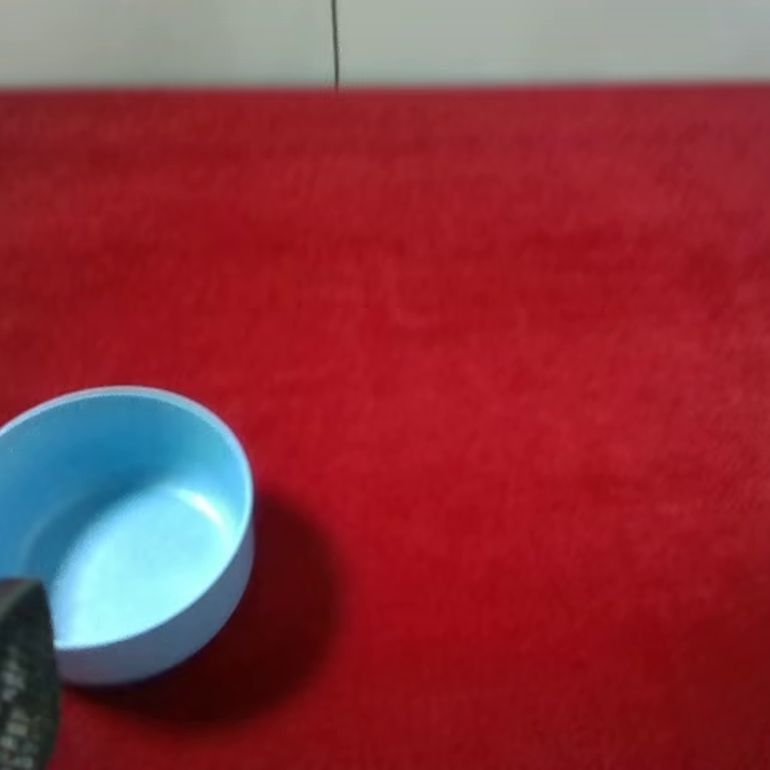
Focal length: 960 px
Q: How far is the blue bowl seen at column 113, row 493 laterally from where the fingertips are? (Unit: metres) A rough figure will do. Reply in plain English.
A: With respect to the gripper tips, the lateral displacement of the blue bowl is 0.13 m to the left.
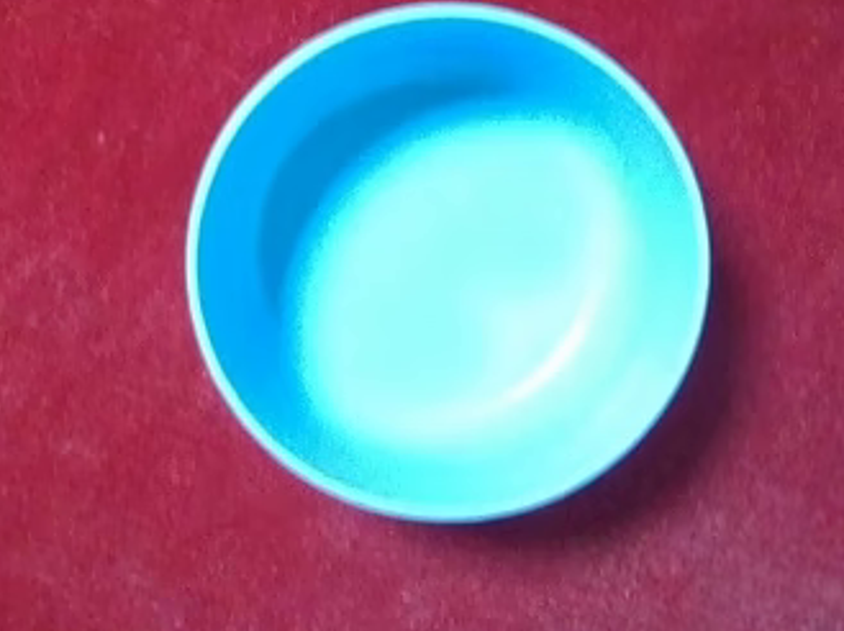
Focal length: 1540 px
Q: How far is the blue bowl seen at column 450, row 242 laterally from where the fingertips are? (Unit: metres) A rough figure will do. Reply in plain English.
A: With respect to the gripper tips, the lateral displacement of the blue bowl is 0.05 m to the right.
